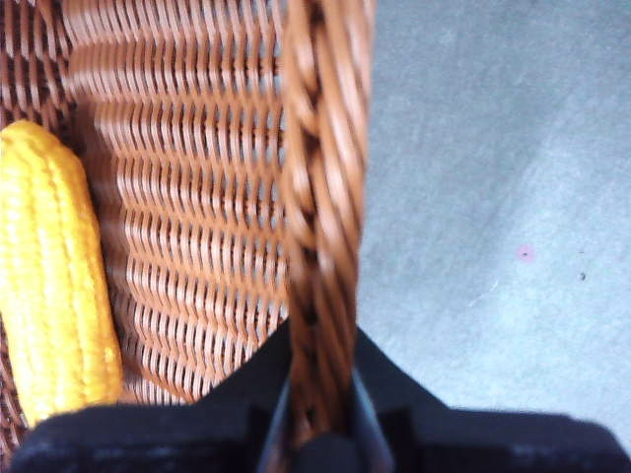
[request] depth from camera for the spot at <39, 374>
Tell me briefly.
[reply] Close to 19.2 centimeters.
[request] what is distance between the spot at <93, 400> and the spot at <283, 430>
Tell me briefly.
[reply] Looks like 15.7 centimeters.
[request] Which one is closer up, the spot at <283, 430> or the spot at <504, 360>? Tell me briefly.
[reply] The nearer one is the spot at <283, 430>.
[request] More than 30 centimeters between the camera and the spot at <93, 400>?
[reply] No
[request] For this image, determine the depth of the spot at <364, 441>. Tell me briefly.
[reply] The camera is 7.7 centimeters from the spot at <364, 441>.
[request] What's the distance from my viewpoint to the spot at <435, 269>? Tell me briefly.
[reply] Somewhere near 29.4 centimeters.
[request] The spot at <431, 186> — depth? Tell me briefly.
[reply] It's about 28.5 centimeters away.
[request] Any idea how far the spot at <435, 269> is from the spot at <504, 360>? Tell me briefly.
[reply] Best guess: 7.7 centimeters.
